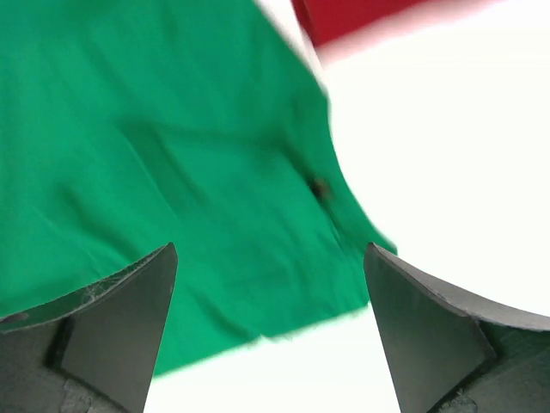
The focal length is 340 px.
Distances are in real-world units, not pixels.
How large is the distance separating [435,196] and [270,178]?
0.132 m

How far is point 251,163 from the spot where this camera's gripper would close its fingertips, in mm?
124

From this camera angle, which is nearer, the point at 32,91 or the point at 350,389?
the point at 32,91

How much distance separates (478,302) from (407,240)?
198 millimetres

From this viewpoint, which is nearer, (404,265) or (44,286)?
(404,265)

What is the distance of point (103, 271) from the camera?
277 mm

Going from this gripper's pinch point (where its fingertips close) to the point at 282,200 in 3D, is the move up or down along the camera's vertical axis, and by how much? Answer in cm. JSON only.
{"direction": "up", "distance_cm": 2.6}

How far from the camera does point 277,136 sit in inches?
9.94

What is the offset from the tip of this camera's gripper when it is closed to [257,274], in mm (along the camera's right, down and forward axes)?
(-11, 33, 124)

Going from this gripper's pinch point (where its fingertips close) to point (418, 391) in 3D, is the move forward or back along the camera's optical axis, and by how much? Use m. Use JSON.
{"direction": "back", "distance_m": 0.053}

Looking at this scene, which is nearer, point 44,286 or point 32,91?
point 32,91

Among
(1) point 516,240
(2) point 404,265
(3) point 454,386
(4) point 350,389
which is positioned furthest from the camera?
(4) point 350,389

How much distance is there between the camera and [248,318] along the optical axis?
28.0 centimetres

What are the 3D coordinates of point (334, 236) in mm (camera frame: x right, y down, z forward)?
(48, 23, 263)

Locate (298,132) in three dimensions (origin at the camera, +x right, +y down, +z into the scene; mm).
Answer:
(19, -56, 250)

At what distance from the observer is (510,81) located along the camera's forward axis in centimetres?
25.1

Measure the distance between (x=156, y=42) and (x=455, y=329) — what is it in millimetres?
259

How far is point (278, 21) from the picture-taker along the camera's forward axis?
0.245 metres

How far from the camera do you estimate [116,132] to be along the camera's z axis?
0.256m

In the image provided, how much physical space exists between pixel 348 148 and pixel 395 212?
0.064 metres

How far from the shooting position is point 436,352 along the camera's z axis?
85mm

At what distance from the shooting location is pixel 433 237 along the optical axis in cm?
27.2

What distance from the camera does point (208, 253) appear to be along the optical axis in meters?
0.272

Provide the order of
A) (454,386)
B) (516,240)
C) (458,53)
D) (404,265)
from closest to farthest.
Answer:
(454,386) → (404,265) → (458,53) → (516,240)

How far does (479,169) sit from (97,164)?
0.300 meters

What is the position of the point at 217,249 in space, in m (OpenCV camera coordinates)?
(-0.045, 0.034, 0.271)

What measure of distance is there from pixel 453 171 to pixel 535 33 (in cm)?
11.4
